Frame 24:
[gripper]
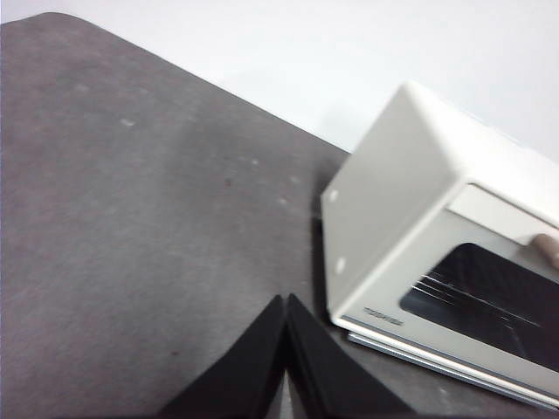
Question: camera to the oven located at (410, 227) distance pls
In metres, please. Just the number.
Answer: 0.299

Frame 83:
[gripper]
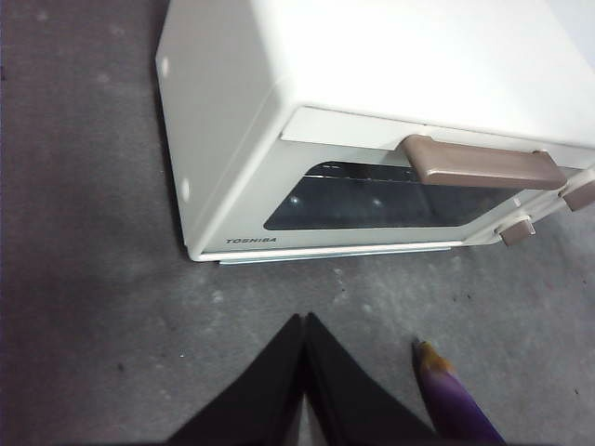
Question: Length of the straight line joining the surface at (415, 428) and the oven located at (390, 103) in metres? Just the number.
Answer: 0.169

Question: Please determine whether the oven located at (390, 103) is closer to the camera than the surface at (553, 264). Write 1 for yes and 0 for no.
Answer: 1

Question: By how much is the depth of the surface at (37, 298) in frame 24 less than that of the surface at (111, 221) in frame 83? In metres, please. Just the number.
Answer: 0.050

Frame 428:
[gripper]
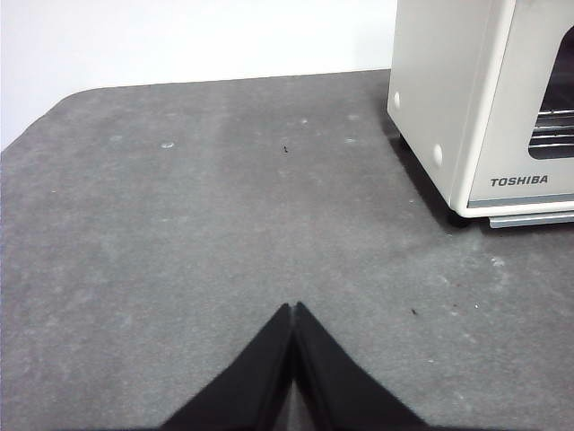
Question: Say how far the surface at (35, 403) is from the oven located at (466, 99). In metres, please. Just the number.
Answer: 0.318

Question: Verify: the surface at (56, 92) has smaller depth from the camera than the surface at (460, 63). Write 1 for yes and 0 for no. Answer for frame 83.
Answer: 0

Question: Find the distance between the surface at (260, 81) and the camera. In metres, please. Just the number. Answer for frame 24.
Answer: 0.704

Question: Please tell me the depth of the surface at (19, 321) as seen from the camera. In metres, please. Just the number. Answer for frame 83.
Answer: 0.270

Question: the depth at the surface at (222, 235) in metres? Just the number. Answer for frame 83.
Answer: 0.293

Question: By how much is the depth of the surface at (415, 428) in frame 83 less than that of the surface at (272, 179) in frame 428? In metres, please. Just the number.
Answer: 0.351

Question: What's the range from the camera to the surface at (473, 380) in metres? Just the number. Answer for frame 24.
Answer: 0.407

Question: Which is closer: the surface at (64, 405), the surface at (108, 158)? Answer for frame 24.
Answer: surface at (64, 405)

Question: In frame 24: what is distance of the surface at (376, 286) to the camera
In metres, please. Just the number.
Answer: 0.335

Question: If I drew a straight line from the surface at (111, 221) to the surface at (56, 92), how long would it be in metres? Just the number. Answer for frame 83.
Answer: 0.132

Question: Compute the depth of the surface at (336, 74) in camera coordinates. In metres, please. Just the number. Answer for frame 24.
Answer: 0.690

